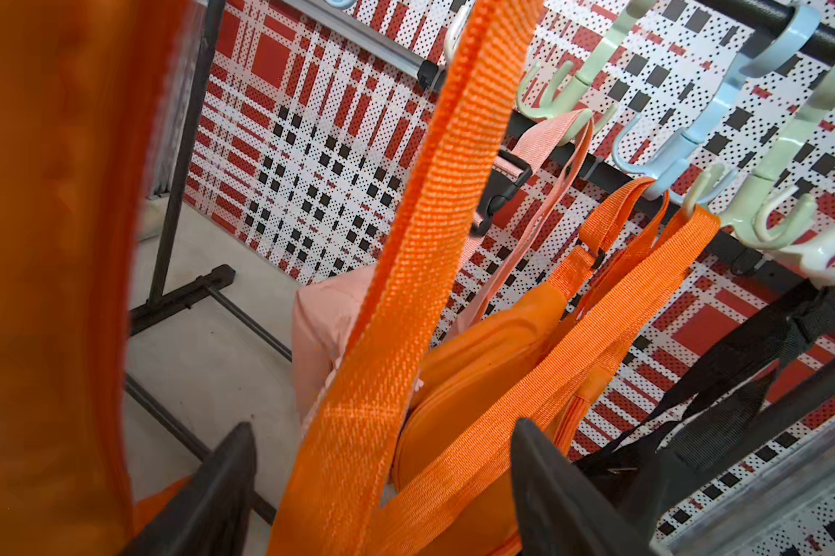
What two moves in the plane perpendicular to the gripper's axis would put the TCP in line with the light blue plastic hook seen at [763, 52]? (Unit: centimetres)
Right by 24.1 centimetres; up by 8.3 centimetres.
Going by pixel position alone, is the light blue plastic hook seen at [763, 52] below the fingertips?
No.
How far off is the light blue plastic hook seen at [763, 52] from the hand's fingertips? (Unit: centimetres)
31.8 centimetres.
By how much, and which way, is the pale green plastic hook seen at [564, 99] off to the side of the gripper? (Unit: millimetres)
Right by 154 millimetres.
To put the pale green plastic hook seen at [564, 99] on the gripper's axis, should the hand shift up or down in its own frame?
Up.
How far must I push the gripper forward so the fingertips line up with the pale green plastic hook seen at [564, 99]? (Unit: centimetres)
25.6 centimetres.
